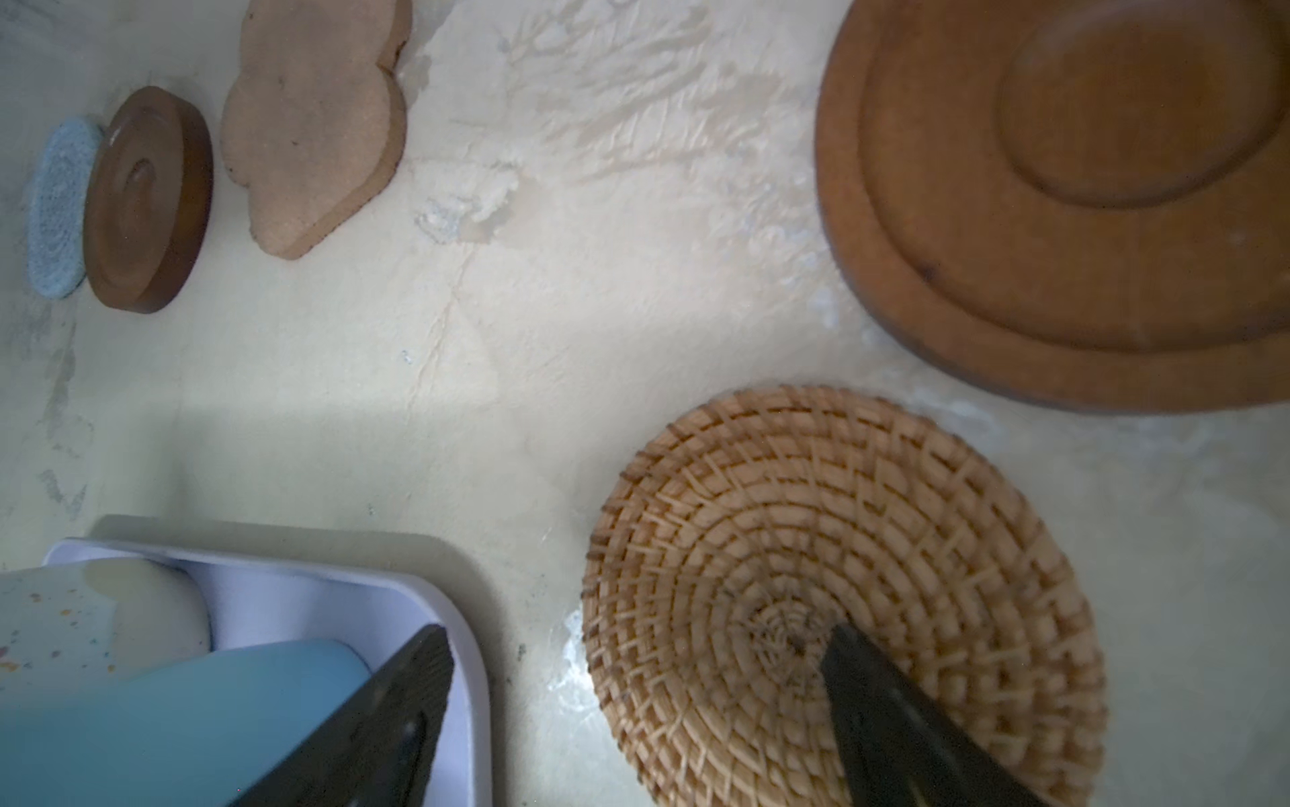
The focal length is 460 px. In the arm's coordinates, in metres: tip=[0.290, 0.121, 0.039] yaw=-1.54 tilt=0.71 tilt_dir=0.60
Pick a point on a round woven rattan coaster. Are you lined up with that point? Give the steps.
Round woven rattan coaster: at (803, 511)
Going straight down, the gripper lands at: (665, 625)
Gap right in the image: about 0.033 m
Gap up in the image: about 0.027 m
Image right, in the arm's axes = (cos(yaw), sin(yaw)) = (cos(-1.54), sin(-1.54)) = (0.031, -1.000)
Image up, in the arm's axes = (-sin(yaw), cos(yaw)) = (1.000, 0.031)
Move = gap right * image right + gap up * image up = 0.033 * (0.031, -1.000) + 0.027 * (1.000, 0.031) = (0.028, -0.032) m
Goal = tip + move = (0.290, 0.121) + (0.028, -0.032) = (0.318, 0.089) m
Distance to move = sqrt(0.028^2 + (-0.032)^2) = 0.043 m
Lined up (within 0.02 m)? 0.043 >= 0.02, so no
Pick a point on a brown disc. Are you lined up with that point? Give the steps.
Brown disc: at (150, 180)
Going straight down, the gripper lands at: (665, 625)
Gap right in the image: about -0.284 m
Gap up in the image: about 0.174 m
Image right, in the arm's axes = (cos(yaw), sin(yaw)) = (cos(-1.54), sin(-1.54)) = (0.031, -1.000)
Image up, in the arm's axes = (-sin(yaw), cos(yaw)) = (1.000, 0.031)
Move = gap right * image right + gap up * image up = -0.284 * (0.031, -1.000) + 0.174 * (1.000, 0.031) = (0.165, 0.289) m
Goal = tip + move = (0.290, 0.121) + (0.165, 0.289) = (0.455, 0.410) m
Distance to move = sqrt(0.165^2 + 0.289^2) = 0.333 m
Lined up (within 0.02 m)? 0.333 >= 0.02, so no
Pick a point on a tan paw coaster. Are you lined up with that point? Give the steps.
Tan paw coaster: at (316, 113)
Going straight down, the gripper lands at: (665, 625)
Gap right in the image: about -0.145 m
Gap up in the image: about 0.167 m
Image right, in the arm's axes = (cos(yaw), sin(yaw)) = (cos(-1.54), sin(-1.54)) = (0.031, -1.000)
Image up, in the arm's axes = (-sin(yaw), cos(yaw)) = (1.000, 0.031)
Move = gap right * image right + gap up * image up = -0.145 * (0.031, -1.000) + 0.167 * (1.000, 0.031) = (0.163, 0.150) m
Goal = tip + move = (0.290, 0.121) + (0.163, 0.150) = (0.453, 0.271) m
Distance to move = sqrt(0.163^2 + 0.150^2) = 0.222 m
Lined up (within 0.02 m)? 0.222 >= 0.02, so no
